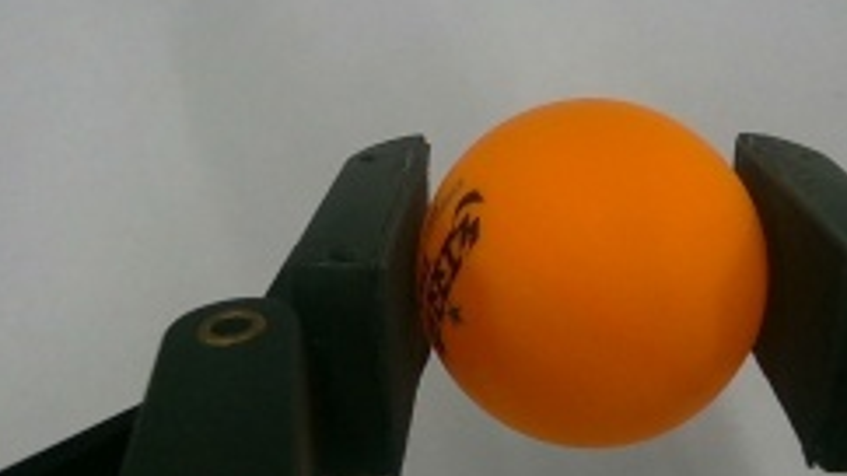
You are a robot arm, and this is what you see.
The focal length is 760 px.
- Before the grasp: does the orange ball fit within a 0.9 inches grip aperture? Answer yes or no.
- No
- Tell me the distance from the viewpoint to the orange ball. Roughly is fine.
- Roughly 3 inches
